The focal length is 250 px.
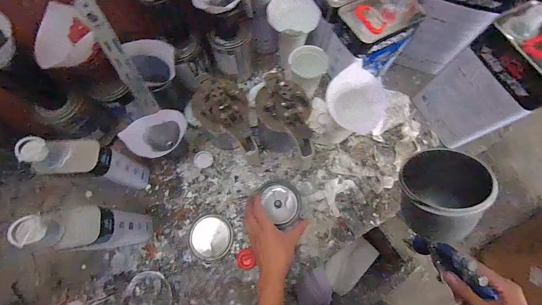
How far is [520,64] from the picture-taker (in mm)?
417

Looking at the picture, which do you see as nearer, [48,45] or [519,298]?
[519,298]

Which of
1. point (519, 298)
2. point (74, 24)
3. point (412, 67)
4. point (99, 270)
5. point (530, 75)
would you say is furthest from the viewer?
point (412, 67)

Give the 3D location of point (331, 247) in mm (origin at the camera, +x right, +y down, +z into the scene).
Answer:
(133, 209, 553)

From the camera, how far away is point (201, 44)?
57.5 cm

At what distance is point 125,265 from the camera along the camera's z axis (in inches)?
21.09

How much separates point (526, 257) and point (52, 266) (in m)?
1.873

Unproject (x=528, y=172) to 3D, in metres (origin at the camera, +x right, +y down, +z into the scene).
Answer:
(1.573, 0.125, 1.562)

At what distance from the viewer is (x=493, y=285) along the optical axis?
1.157ft

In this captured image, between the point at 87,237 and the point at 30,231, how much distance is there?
2.80 inches

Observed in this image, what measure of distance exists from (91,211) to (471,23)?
0.810m

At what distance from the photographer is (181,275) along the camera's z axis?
0.519 meters

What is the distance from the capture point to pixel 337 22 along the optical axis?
21.26 inches

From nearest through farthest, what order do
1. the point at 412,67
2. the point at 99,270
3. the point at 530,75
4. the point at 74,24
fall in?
the point at 530,75 → the point at 74,24 → the point at 99,270 → the point at 412,67

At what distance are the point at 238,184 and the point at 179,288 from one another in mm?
245

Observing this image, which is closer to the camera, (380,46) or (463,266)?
(463,266)

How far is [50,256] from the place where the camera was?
53.7 cm

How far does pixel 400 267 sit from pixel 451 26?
21.86 inches

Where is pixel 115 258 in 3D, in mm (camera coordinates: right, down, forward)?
(-344, 234, 548)

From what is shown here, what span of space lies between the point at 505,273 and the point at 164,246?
5.498ft

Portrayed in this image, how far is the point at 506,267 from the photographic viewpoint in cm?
130.6

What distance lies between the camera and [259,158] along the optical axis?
601 millimetres

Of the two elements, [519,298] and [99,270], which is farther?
[99,270]
